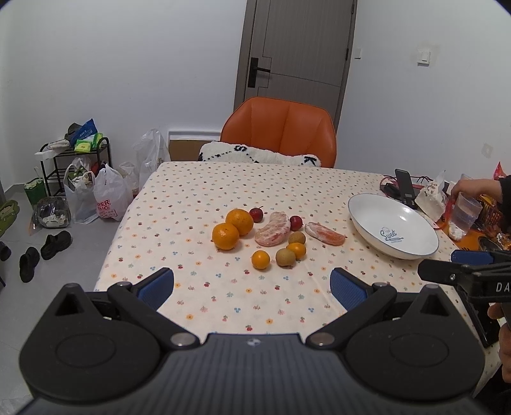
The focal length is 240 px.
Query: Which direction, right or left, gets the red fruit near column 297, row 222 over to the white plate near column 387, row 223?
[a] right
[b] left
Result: [a]
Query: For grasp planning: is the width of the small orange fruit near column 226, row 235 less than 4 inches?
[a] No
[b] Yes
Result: [b]
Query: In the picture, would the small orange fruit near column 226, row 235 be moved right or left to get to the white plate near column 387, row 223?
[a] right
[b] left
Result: [a]
